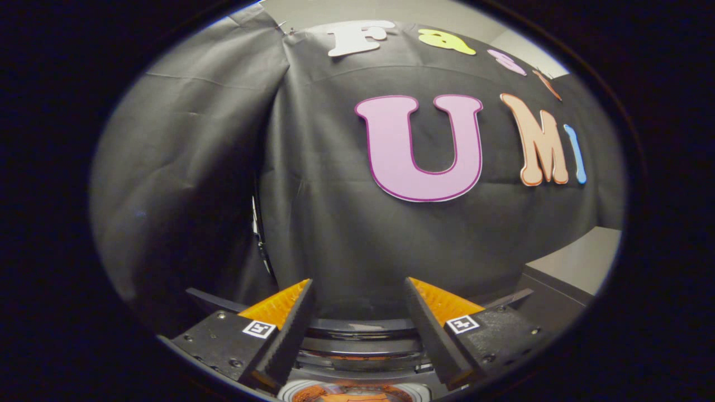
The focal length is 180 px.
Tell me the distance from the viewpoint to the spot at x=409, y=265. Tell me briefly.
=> About 34.5 centimetres.
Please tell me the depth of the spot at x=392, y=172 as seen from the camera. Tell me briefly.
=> I'd estimate 34.0 centimetres.
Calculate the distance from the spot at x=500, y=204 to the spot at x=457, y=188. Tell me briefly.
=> approx 11.5 centimetres
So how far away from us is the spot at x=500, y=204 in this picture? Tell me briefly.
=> The spot at x=500, y=204 sits about 31.2 centimetres away.
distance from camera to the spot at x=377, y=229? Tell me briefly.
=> Close to 34.9 centimetres.
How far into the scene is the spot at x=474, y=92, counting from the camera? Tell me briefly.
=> Roughly 29.4 centimetres from the viewpoint.
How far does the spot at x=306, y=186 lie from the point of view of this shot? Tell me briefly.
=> Somewhere near 35.9 centimetres.
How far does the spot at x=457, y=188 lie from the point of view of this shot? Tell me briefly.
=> Its depth is about 32.3 centimetres.
